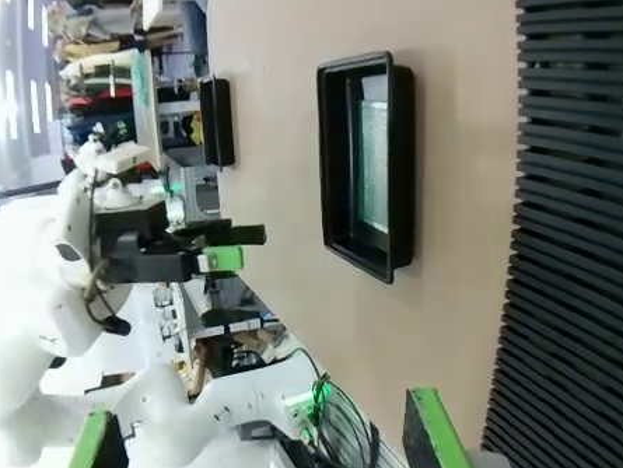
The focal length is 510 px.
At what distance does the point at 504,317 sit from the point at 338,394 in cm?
73.5

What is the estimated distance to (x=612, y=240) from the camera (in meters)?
0.220

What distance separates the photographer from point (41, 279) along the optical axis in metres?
0.507

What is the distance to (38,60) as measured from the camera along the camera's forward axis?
6.911m

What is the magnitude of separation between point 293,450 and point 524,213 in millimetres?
1094

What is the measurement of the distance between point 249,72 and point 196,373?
7.951 feet

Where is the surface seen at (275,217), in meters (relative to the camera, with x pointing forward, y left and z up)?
(0.773, 0.055, 0.025)

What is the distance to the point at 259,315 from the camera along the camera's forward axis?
3133 millimetres

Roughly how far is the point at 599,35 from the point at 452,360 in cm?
27.4

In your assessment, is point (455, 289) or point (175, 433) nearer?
point (455, 289)

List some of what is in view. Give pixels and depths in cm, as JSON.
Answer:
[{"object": "rack", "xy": [622, 212], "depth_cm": 21.3}]

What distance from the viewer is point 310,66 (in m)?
0.577

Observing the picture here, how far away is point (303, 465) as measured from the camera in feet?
3.765

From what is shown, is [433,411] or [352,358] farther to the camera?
[352,358]

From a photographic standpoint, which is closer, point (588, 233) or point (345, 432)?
point (588, 233)

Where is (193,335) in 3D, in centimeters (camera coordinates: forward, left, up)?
(266.6, 64.0, -54.9)

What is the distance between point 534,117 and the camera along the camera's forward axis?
0.852 feet

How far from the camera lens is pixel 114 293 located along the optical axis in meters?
0.552
